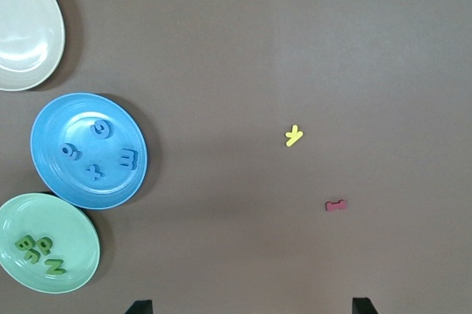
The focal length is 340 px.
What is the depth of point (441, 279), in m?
0.630
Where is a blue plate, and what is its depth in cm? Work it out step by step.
Position in the image: (87, 145)
Endpoints: (44, 106), (133, 195)
Apparent size = √((133 − 44)² + (195 − 106)²) = 126 px
Physical size ≈ 20.0 cm
Depth = focal length × physical size ÷ apparent size = 340 × 20.0 ÷ 126 = 54.0 cm
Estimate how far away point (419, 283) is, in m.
0.633
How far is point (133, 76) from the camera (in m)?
0.553
